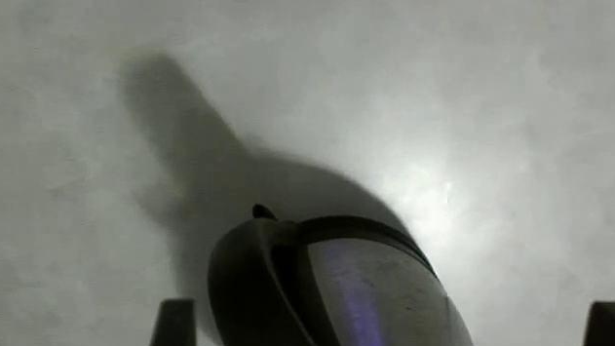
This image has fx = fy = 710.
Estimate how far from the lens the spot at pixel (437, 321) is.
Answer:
16.3 in
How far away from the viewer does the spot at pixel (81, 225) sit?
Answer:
20.4 in
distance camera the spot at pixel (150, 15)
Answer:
18.9 in
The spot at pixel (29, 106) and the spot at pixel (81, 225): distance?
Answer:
3.6 in
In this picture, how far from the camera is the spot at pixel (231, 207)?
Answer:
20.5 in
